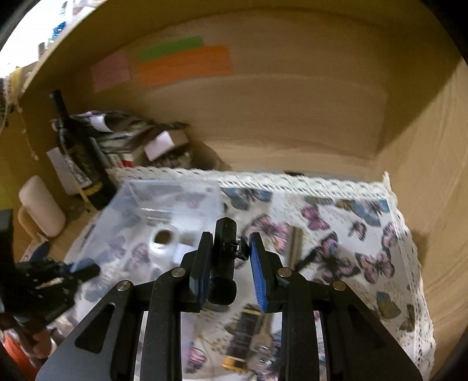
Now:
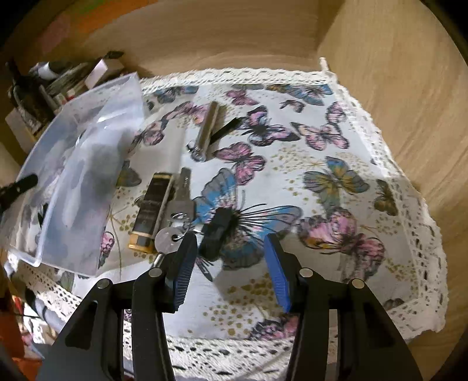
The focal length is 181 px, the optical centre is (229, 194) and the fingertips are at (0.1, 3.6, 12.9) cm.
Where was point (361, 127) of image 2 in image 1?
[407, 254]
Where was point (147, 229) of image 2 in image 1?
[241, 356]
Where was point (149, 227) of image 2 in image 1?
[243, 354]
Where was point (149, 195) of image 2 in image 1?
[241, 328]
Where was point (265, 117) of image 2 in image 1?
[335, 247]
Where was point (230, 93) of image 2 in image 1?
[305, 212]
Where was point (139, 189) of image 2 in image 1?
[227, 316]
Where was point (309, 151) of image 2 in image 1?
[366, 285]
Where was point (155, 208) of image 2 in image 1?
[247, 340]
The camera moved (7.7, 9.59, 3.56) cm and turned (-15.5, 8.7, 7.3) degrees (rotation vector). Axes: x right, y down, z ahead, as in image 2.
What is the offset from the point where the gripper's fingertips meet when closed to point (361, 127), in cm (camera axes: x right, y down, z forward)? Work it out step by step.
In image 1: (407, 254)
Lens distortion: too large to triangulate
Depth ≈ 17.5 cm
Right of the camera ≈ 17.2 cm
Down from the camera ≈ -8.7 cm
From the fingertips = (right, down, depth) − fingertips = (17.2, -8.7, 17.5) − (0.1, 3.6, 12.9) = (17.1, -12.3, 4.6) cm
Is that point where the fingertips would close? no
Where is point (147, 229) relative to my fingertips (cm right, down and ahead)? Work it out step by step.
In image 1: (241, 356)
Lens distortion: too large to triangulate
Depth ≈ 13.8 cm
Right of the camera ≈ -6.8 cm
Down from the camera ≈ 3.0 cm
From the fingertips = (right, down, depth) − fingertips = (-6.8, 3.0, 13.8) − (0.1, 3.6, 12.9) = (-6.9, -0.6, 0.9) cm
Is that point where the fingertips would close? no
